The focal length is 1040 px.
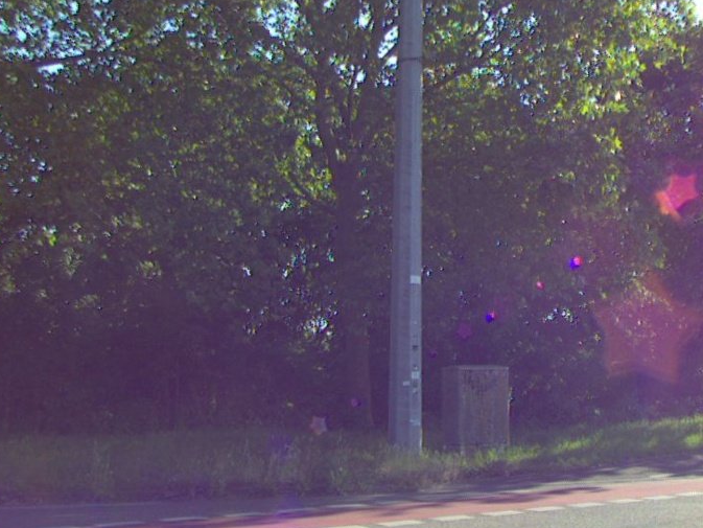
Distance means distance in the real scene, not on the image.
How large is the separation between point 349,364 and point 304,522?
1154cm

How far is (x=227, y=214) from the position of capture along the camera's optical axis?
52.7 feet

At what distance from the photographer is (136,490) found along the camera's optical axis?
1289 centimetres

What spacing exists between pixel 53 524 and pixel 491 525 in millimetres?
4302

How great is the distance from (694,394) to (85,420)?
50.4 feet

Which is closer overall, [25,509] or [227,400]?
[25,509]

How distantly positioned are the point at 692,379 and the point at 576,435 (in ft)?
34.1

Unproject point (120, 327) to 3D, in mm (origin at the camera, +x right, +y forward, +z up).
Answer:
(-4787, 21693, -1301)

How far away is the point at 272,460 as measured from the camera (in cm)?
1369

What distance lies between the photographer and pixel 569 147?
53.0 feet

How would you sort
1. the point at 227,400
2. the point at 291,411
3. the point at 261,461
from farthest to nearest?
the point at 291,411 → the point at 227,400 → the point at 261,461

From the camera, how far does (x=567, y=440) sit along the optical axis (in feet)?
57.5

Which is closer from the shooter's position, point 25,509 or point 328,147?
point 25,509

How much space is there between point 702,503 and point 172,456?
23.4ft

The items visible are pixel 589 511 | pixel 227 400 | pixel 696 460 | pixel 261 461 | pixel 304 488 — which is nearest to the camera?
pixel 589 511

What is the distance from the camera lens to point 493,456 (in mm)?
15733

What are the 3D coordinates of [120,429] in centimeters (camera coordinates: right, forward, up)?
(-422, 1893, -291)

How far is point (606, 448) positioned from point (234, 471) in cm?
678

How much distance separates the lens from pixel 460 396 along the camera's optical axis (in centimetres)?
1672

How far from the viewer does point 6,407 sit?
19.8 meters

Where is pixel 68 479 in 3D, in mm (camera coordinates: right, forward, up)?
(-3547, 12974, -2613)

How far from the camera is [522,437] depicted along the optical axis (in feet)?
59.9

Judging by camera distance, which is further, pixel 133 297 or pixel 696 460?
pixel 133 297
